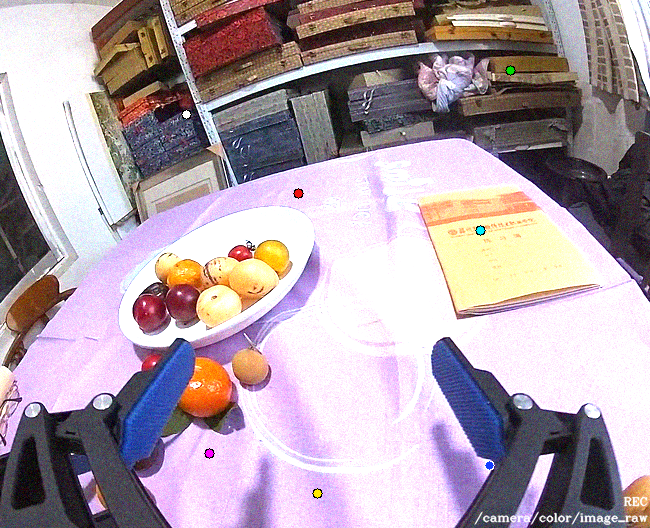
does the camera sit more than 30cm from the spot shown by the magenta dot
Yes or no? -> No.
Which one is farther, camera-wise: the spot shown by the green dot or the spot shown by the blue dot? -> spot shown by the green dot
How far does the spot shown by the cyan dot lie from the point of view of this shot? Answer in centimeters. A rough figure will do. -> 28
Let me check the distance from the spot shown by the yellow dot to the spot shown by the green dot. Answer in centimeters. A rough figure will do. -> 149
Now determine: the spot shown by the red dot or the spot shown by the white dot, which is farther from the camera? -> spot shown by the white dot
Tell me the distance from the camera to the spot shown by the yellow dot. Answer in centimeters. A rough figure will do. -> 13
